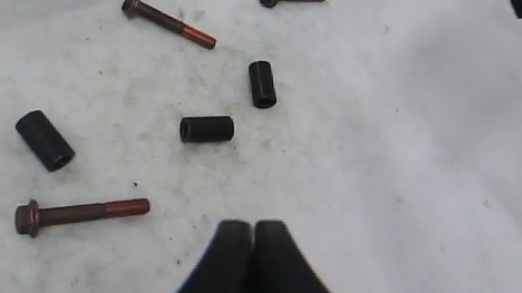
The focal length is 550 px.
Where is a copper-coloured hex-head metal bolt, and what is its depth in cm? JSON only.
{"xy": [133, 7], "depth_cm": 40.1}
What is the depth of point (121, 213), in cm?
32.2
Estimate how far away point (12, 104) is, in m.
0.338
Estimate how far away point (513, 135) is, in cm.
52.5
